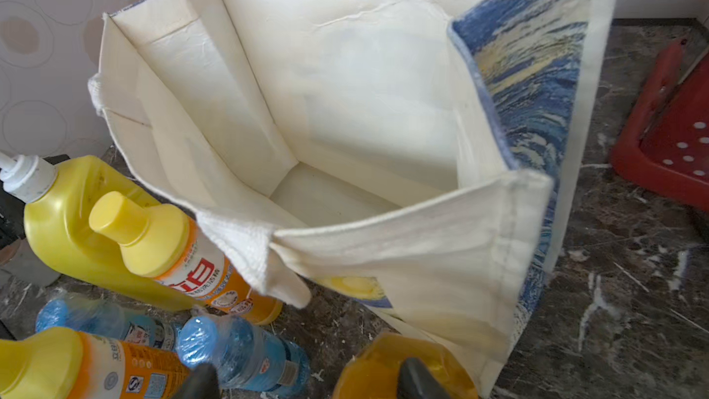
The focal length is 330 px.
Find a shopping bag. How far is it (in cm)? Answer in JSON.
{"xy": [346, 93], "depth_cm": 36.7}
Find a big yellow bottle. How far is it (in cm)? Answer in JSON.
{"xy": [67, 372], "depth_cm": 22.1}
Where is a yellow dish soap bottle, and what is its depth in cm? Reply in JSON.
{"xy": [60, 189], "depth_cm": 28.2}
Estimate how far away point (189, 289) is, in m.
0.27
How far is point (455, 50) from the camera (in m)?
0.13
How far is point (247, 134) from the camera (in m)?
0.39
